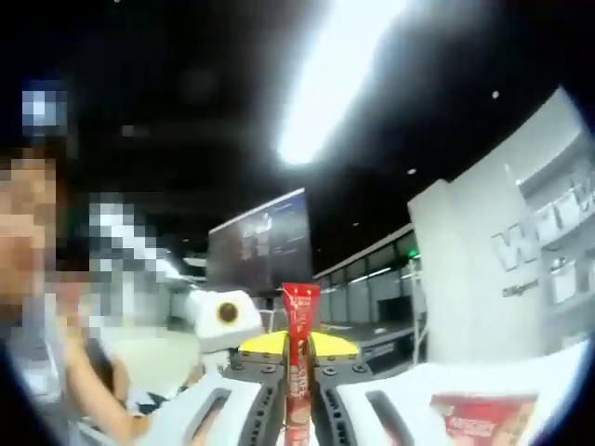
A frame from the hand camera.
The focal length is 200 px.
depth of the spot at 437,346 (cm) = 169.7
